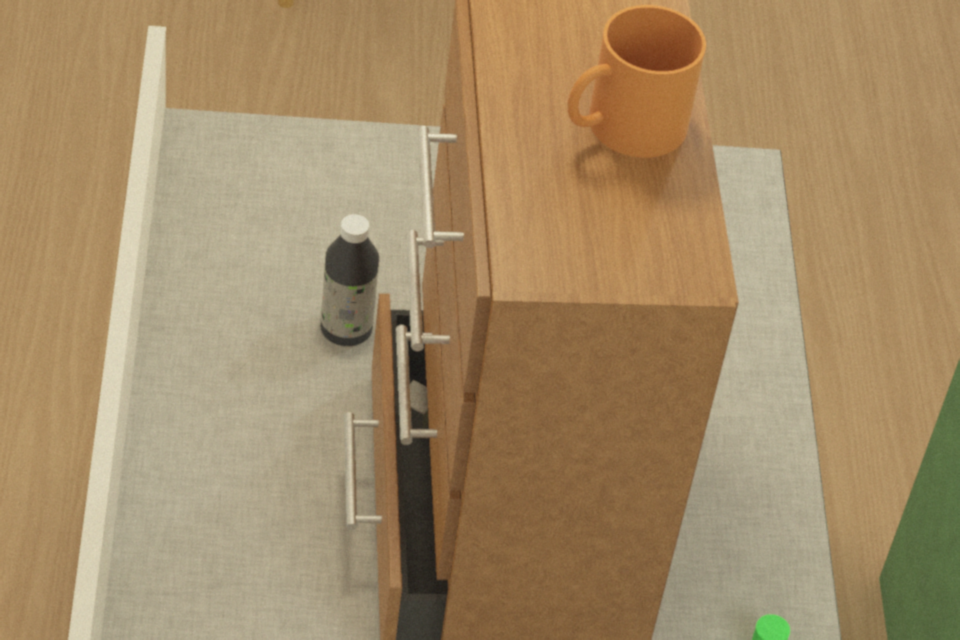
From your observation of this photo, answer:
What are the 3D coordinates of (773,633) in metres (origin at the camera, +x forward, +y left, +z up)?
(2.479, -0.295, -0.315)

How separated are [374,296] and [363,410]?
0.128 metres

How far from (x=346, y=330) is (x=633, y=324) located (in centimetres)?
70.7

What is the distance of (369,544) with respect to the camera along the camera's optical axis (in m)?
2.565

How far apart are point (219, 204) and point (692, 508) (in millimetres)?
672

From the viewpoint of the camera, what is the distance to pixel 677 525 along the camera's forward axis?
7.509ft

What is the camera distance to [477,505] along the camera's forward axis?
7.381 ft

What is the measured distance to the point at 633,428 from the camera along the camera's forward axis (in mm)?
2179

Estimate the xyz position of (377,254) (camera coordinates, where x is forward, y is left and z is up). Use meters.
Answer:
(2.680, 0.111, 0.071)

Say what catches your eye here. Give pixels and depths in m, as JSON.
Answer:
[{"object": "bottle", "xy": [350, 284], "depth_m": 2.671}]

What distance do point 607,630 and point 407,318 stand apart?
1.416 feet

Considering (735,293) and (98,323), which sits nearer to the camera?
(735,293)

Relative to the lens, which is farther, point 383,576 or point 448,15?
point 448,15

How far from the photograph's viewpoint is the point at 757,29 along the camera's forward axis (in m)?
4.535

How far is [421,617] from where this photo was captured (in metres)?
2.407

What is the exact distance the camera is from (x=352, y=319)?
2713 mm

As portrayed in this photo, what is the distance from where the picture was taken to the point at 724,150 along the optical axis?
118.90 inches

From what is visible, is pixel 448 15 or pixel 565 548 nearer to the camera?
pixel 565 548
